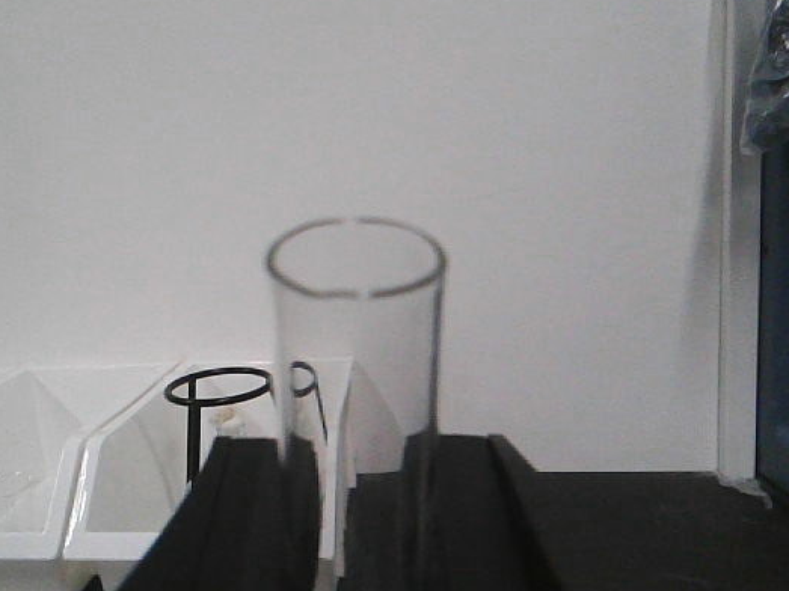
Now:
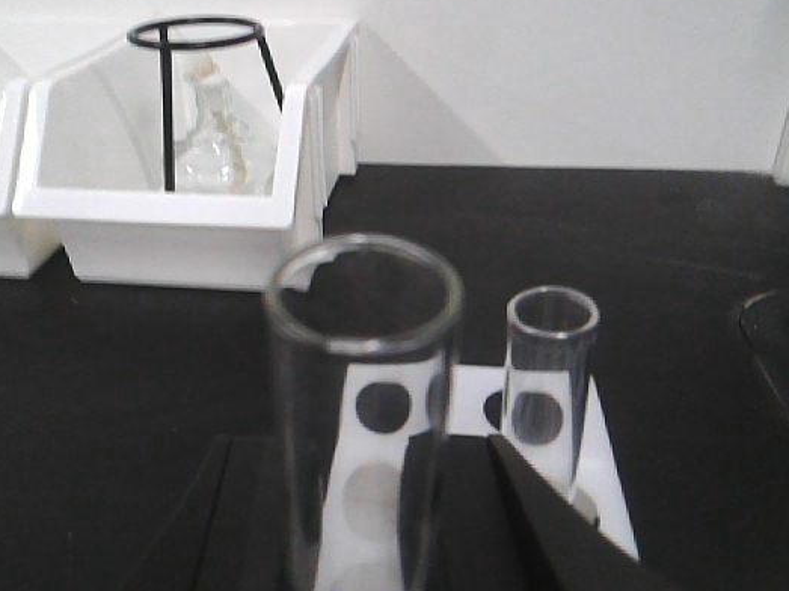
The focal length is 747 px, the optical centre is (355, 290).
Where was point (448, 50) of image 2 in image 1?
hidden
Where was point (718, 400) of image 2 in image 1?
out of view
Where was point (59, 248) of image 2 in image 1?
[94, 580]
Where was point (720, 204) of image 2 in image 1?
[676, 507]
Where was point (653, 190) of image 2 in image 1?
[618, 495]
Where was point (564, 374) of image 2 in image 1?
out of view
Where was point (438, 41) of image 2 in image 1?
hidden
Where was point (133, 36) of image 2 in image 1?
[168, 393]
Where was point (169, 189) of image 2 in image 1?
hidden
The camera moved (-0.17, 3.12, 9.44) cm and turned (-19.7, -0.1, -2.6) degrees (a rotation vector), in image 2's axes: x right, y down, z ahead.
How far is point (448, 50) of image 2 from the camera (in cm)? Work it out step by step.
In image 1: hidden, so can't triangulate
Estimated depth ≈ 55.1 cm
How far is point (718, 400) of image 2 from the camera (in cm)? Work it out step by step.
In image 1: out of view, so can't triangulate
Estimated depth ≈ 33.9 cm
